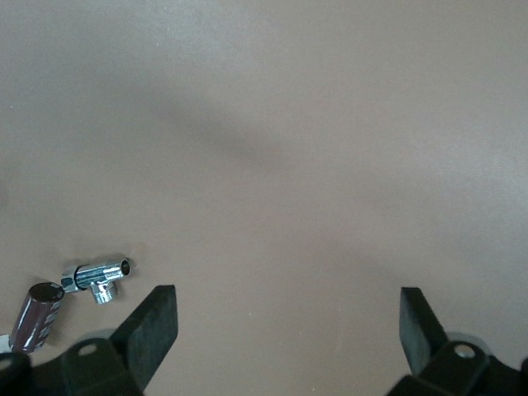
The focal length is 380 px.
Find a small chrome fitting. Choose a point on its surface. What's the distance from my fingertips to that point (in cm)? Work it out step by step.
Where the fingertips would meet: at (287, 308), depth ≈ 16.4 cm
Small chrome fitting: at (97, 277), depth ≈ 35.5 cm
Forward = object depth − fingertip depth = 35.5 − 16.4 = 19.1 cm
Right of the fingertips ≈ -19.0 cm
Down from the fingertips ≈ 4.4 cm
Straight-line distance = √(forward² + right² + down²) = √(19.1² + (-19.0)² + 4.4²) = 27.3 cm
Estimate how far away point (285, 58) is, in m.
0.332
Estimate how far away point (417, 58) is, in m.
0.327
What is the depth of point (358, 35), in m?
0.326
